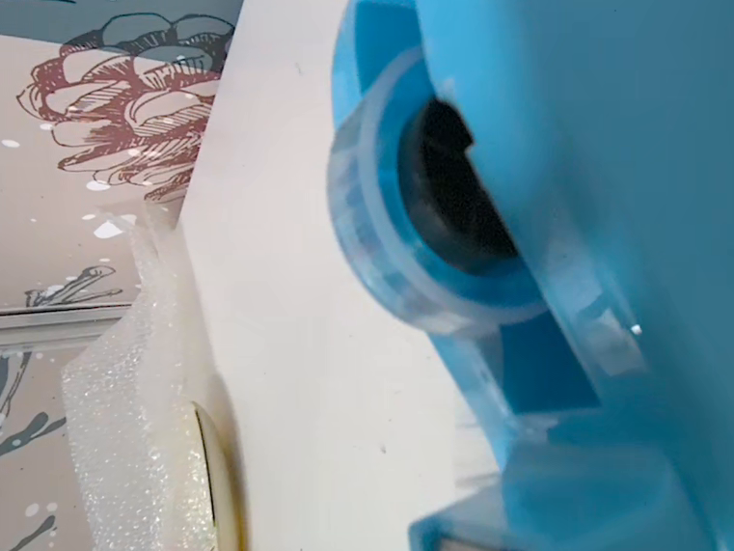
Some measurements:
Looking at pixel 417,284 and pixel 308,192, the one further back is pixel 308,192.
Between pixel 518,8 and pixel 318,350, the more distant from the lens is pixel 318,350.
The photo places pixel 431,288 at a depth of 8.4 cm.
Pixel 395,191 is at a depth of 8.5 cm.
The direct distance between pixel 518,8 and pixel 289,498 works out to 28.3 cm.
